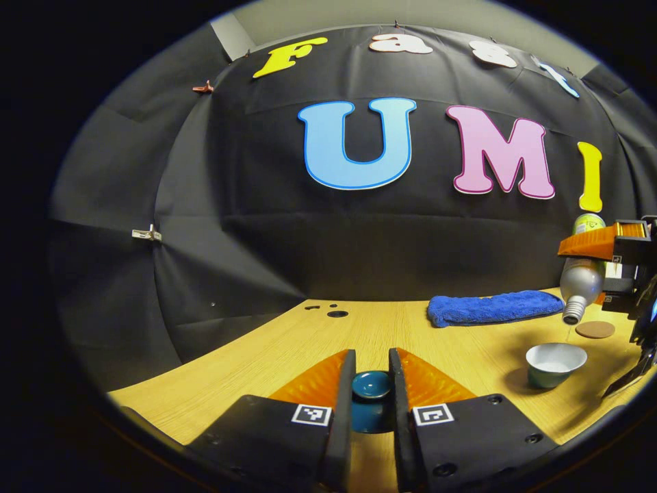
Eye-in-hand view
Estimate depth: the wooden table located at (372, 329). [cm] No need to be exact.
42 centimetres

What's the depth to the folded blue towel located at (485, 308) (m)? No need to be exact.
0.39 metres

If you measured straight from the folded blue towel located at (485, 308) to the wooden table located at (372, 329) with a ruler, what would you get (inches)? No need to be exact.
11 inches

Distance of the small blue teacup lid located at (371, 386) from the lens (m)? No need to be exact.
0.09 metres

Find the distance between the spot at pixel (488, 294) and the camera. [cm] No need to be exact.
52 centimetres

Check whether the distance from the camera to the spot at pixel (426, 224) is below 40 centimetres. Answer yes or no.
No

